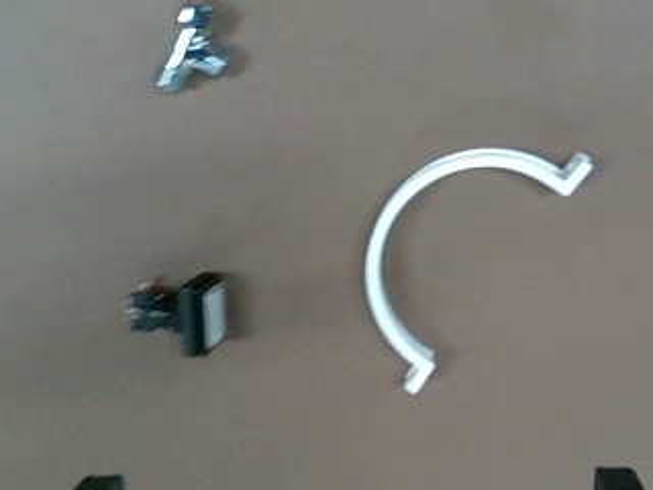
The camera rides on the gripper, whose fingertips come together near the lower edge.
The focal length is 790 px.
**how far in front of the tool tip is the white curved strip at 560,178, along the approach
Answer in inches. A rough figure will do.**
14 inches

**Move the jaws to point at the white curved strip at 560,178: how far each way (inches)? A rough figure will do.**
4 inches to the right, then 1 inch up

